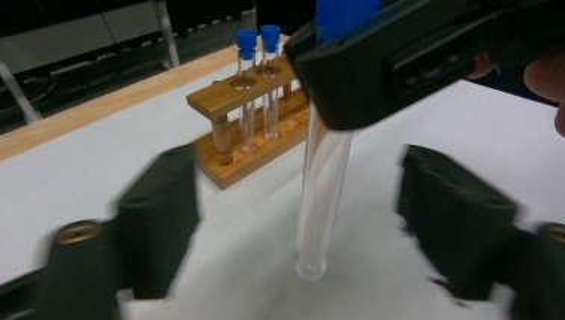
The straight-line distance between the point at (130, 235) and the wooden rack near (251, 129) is 24.0 cm.
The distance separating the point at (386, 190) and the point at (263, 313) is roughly 15.1 cm.
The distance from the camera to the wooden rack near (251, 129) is 30.4 cm.
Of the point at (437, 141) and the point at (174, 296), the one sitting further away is the point at (437, 141).
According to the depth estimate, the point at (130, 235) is 6.8 cm from the camera.
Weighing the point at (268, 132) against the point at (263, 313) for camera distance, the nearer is the point at (263, 313).
